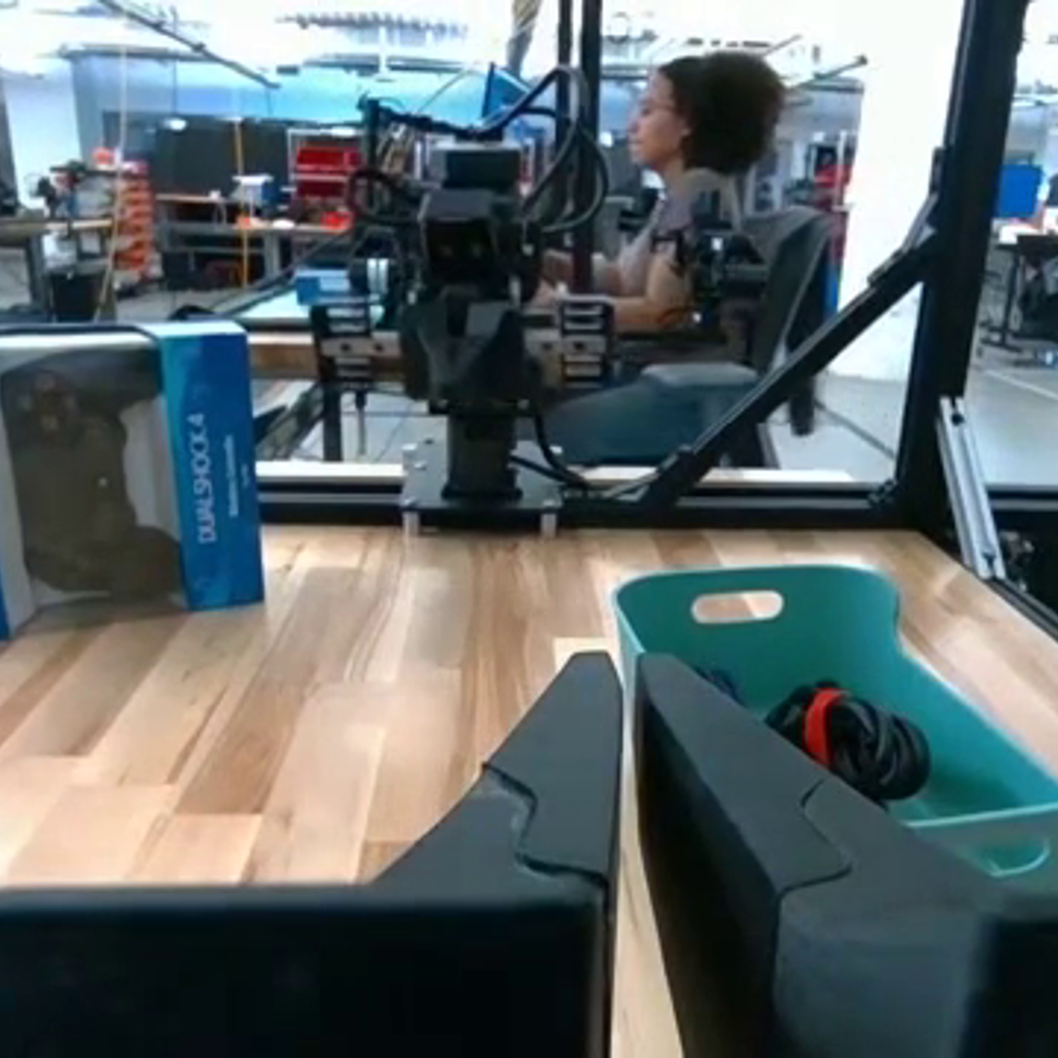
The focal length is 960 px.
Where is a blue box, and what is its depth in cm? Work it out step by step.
Location: (74, 427)
Edge pixels: (59, 328), (100, 618)
Apparent size = sqrt((100 - 59)^2 + (618 - 328)^2) = 293 px
Real size ≈ 16.8 cm
Distance from the camera = focal length * real size / apparent size = 960 * 16.8 / 293 = 55.0 cm
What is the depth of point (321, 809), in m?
0.40
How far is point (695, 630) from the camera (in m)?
0.46
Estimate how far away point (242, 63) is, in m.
4.38
